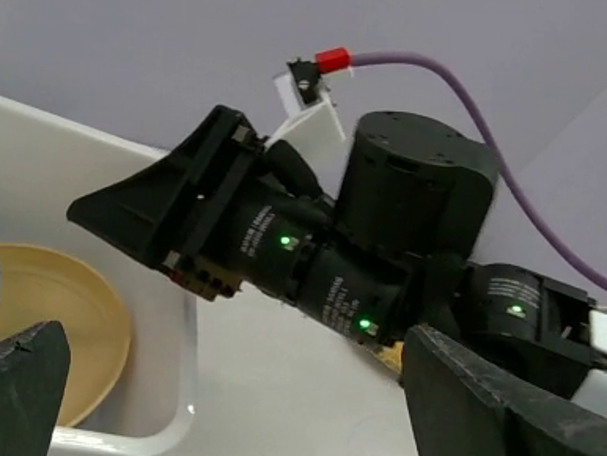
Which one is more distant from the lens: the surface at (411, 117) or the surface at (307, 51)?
The surface at (307, 51).
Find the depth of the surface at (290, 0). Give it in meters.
0.732 meters.
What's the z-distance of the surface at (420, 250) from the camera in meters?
0.308 meters.
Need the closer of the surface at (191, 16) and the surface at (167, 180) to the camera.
The surface at (167, 180).
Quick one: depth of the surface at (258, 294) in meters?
0.712 meters.
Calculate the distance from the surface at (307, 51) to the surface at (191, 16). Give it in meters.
0.155 meters.
